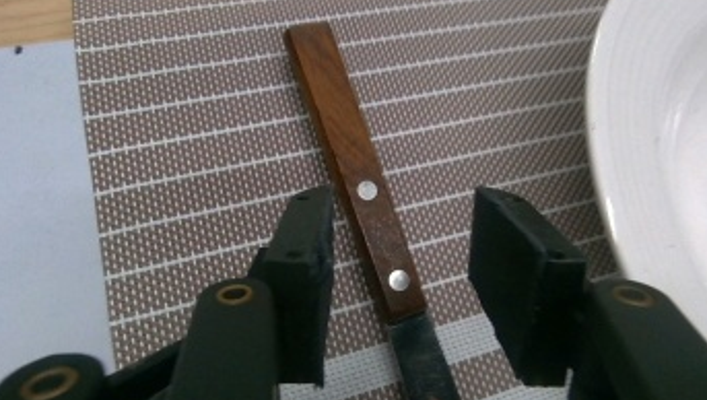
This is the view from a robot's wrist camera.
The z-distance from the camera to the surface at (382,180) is 13.4cm.
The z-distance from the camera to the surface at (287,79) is 15.5cm.
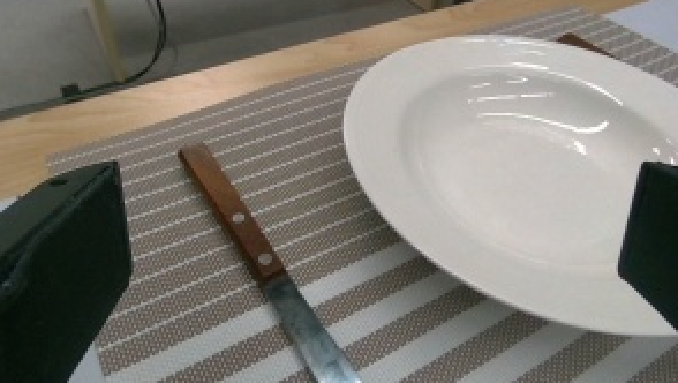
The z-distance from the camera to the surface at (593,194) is 27.8cm.
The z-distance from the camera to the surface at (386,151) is 25.2cm.
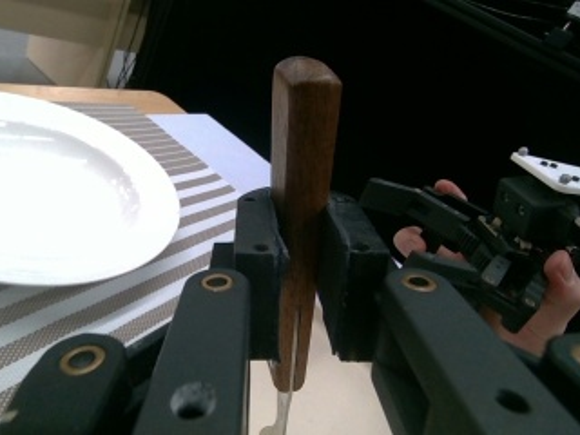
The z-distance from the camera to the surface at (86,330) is 22.6cm.
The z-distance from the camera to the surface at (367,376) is 32.0cm.
